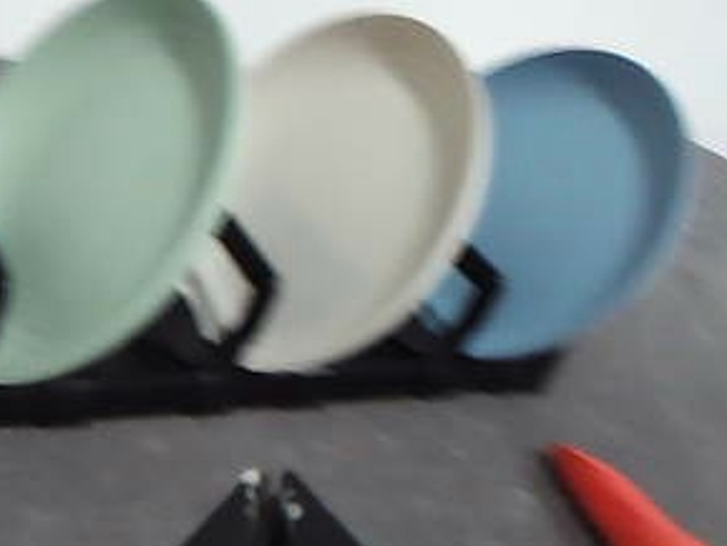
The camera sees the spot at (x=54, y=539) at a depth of 45.6 centimetres.
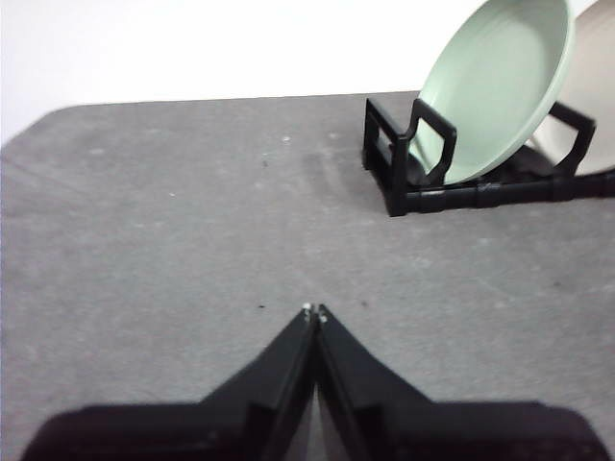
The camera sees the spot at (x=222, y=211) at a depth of 42.4 centimetres.
